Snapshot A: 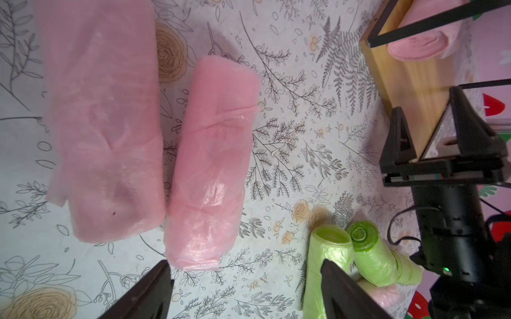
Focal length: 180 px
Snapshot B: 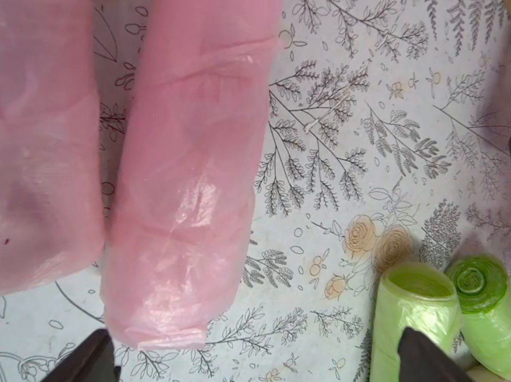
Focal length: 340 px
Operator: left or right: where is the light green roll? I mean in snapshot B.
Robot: right
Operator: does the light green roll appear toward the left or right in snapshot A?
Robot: right
